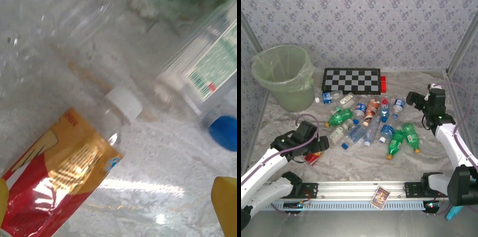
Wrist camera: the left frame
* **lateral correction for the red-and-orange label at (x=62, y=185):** Left
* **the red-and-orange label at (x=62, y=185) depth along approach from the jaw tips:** 3.4 cm
